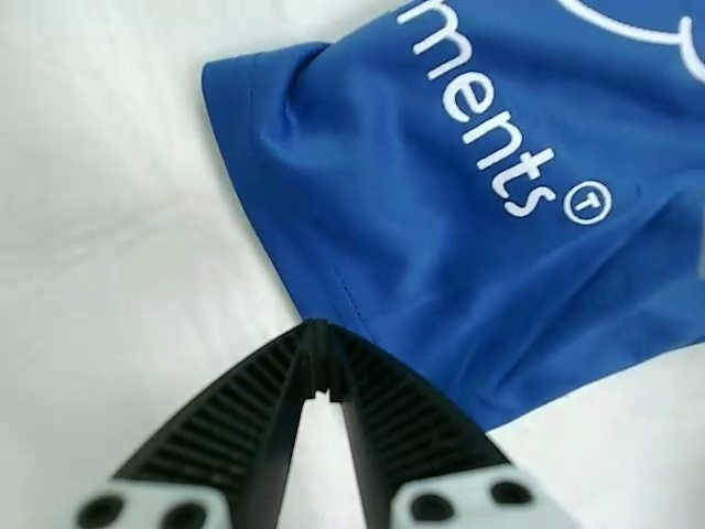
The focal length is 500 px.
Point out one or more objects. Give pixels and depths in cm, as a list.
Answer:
- blue shirt (463, 165): 14.9 cm

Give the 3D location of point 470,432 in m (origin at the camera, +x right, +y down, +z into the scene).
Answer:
(0.022, 0.031, 0.091)

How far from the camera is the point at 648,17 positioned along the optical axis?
136 mm

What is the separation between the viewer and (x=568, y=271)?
15.3cm

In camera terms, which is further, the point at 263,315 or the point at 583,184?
the point at 263,315

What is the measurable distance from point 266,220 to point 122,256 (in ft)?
0.191

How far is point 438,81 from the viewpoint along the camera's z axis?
144 mm

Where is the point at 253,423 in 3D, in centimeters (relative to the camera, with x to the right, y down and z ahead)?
(-1.9, 3.0, 9.4)

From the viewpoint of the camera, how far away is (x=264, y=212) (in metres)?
0.166

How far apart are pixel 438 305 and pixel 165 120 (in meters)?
0.110

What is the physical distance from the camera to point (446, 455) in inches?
3.38

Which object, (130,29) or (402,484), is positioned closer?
(402,484)

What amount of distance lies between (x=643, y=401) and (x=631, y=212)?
0.250ft

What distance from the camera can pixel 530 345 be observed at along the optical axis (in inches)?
6.33

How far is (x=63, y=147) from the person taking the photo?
174 millimetres

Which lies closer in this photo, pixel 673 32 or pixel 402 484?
pixel 402 484

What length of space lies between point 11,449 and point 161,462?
177mm

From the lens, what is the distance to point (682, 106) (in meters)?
0.143
